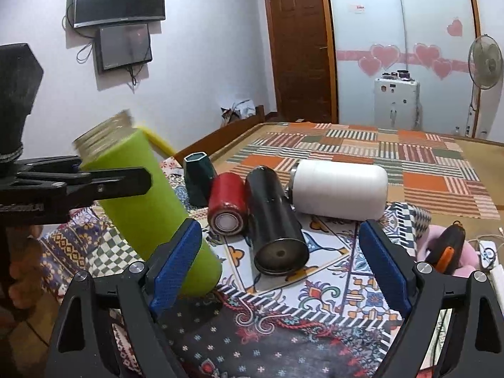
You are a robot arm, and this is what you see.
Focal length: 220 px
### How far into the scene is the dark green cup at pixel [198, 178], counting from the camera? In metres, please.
About 0.382 metres

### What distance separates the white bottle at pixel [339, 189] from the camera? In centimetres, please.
About 28.4 centimetres

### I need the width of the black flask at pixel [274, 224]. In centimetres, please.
About 5.6 centimetres

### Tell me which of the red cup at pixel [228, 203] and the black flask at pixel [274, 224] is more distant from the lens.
The red cup

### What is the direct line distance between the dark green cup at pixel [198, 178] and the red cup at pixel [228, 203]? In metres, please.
About 0.118 metres

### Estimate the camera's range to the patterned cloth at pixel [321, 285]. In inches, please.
About 8.7 inches

